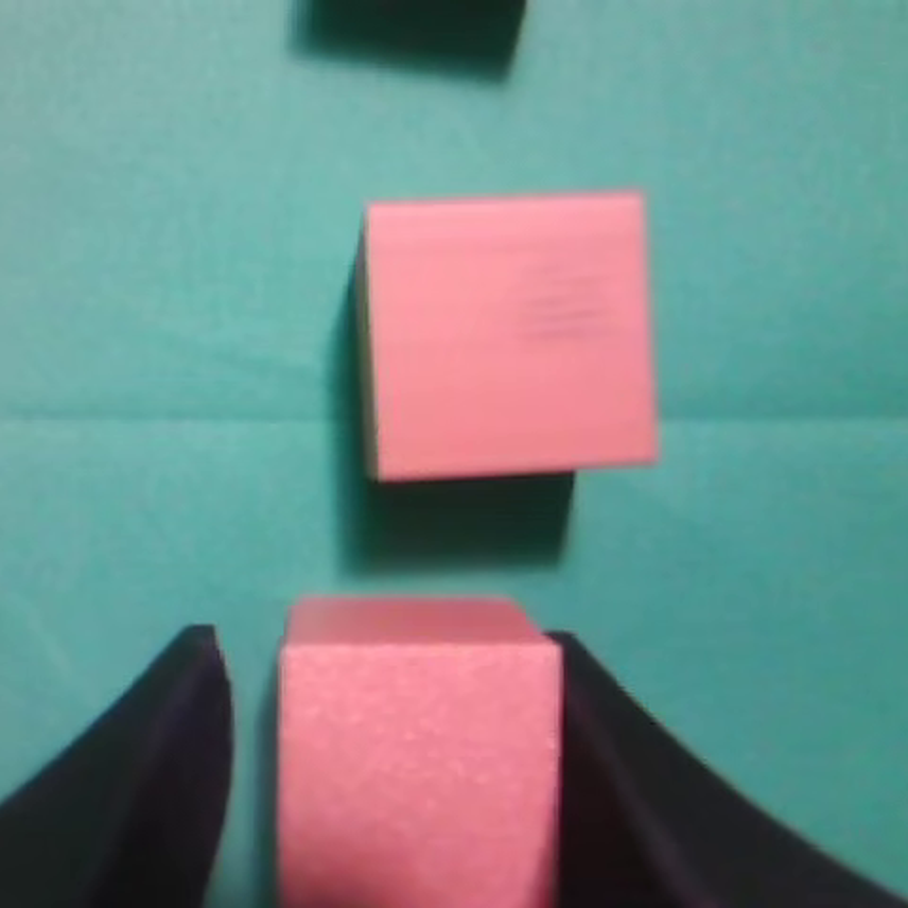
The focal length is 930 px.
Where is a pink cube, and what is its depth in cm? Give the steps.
Location: (419, 704)
Opposite edges: (279, 752), (558, 752)
Apparent size = 558 - 279 = 279 px
Physical size ≈ 3.0 cm
Depth = focal length × physical size / apparent size = 930 × 3.0 / 279 = 10.0 cm
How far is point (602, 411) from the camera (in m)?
0.102
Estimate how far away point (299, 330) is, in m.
0.126
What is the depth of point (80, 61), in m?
0.124
